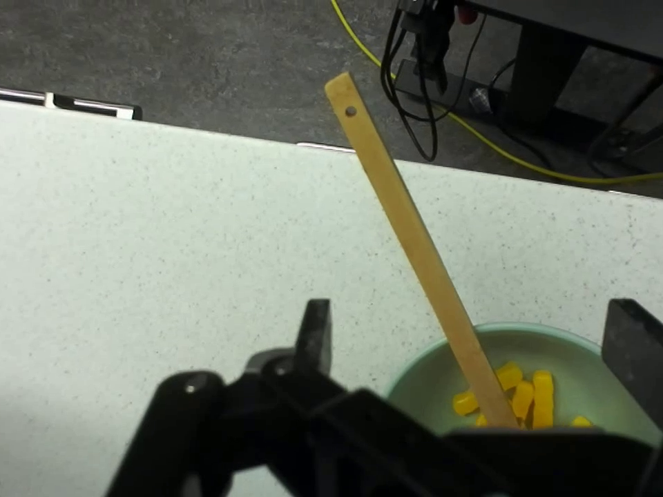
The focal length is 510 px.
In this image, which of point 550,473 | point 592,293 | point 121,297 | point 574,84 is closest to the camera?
point 550,473

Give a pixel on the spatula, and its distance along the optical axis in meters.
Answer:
[420, 251], 0.211 meters

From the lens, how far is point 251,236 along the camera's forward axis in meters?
0.41

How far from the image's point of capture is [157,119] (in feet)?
5.01

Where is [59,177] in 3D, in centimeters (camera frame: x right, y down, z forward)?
(-23.6, -6.2, 46.1)

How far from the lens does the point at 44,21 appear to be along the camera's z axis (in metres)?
1.64

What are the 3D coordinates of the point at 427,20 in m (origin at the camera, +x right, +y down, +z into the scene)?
(0.071, -0.168, 0.369)

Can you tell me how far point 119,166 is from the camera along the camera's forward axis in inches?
17.40

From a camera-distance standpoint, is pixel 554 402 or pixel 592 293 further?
pixel 592 293

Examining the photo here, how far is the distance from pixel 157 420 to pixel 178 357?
34.8 centimetres

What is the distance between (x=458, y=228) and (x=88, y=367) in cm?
34.0

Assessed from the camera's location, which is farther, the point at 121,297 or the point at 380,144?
the point at 121,297

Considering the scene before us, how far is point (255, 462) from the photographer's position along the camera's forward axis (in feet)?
0.39

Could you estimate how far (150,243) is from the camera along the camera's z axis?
435 mm

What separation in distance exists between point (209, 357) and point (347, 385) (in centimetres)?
11.8

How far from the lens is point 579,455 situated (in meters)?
0.09

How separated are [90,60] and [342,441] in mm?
1779

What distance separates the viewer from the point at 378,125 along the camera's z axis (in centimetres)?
128.9
